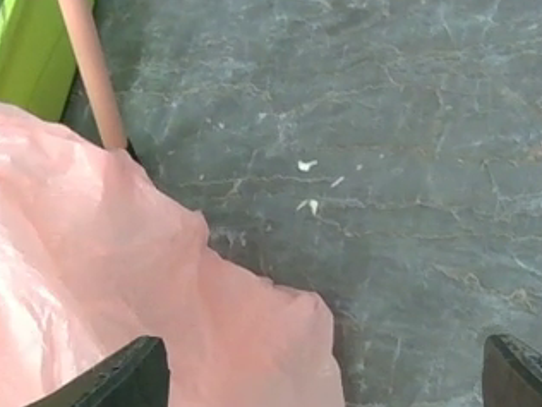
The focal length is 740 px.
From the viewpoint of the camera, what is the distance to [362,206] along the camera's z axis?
14.51 inches

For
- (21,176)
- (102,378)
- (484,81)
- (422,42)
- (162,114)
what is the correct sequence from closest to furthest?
(102,378) < (21,176) < (484,81) < (422,42) < (162,114)

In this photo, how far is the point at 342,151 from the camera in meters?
0.388

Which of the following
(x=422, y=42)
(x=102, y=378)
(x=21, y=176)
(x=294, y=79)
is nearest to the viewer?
(x=102, y=378)

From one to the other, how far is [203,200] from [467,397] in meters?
0.185

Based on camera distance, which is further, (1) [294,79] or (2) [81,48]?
(1) [294,79]

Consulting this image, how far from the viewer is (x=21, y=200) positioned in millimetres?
257

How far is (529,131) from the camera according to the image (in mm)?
345

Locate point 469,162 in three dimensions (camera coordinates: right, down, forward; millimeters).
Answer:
(96, -20, 352)

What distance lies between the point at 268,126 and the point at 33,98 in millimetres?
146

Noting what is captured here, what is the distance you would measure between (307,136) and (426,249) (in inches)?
3.84

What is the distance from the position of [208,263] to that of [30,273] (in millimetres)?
107

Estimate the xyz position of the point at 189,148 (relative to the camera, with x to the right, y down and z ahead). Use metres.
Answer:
(-0.046, -0.031, 0.437)

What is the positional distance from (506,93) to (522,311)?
0.111 m

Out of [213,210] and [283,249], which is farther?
[213,210]

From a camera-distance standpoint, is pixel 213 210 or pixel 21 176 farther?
pixel 213 210

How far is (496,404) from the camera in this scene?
13.1cm

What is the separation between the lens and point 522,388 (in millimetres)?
115

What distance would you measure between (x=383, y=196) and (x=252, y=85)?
11.5cm

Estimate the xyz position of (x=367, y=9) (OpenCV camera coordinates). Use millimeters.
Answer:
(55, -107, 420)

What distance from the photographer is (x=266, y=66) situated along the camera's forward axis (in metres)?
0.437

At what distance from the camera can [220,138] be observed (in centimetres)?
43.0

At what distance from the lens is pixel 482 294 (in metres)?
0.322
